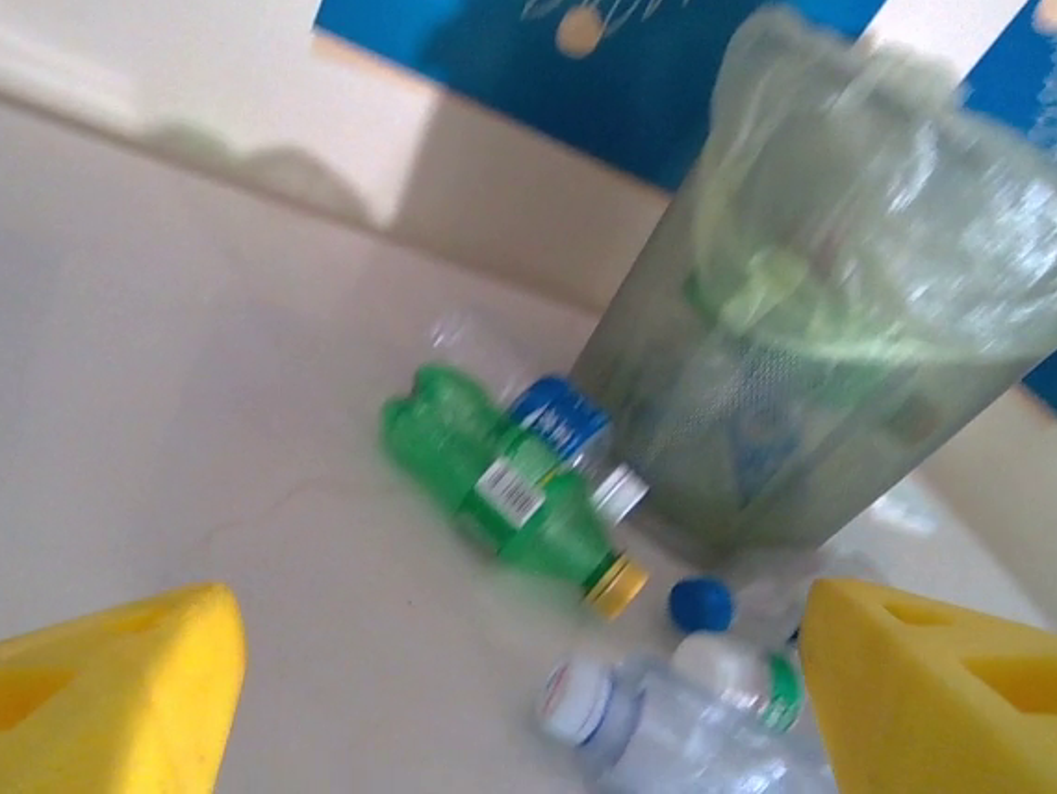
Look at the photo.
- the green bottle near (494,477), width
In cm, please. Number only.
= 5.6
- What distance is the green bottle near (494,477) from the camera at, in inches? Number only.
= 14.1
